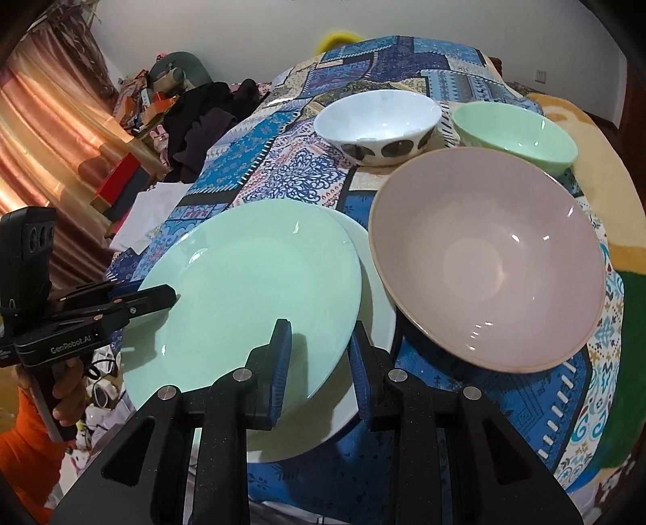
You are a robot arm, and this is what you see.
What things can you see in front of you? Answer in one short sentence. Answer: I can see plates, bowls, a patterned cloth, a curtain, a pile of clothes and another gripper held by a hand.
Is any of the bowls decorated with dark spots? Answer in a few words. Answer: Yes, one is.
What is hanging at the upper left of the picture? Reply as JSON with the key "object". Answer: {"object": "curtain"}
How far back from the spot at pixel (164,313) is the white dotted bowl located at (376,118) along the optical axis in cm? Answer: 10.7 centimeters
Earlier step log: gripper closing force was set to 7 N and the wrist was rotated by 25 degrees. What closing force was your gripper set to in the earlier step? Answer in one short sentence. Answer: The gripper closing force was set to 7 N.
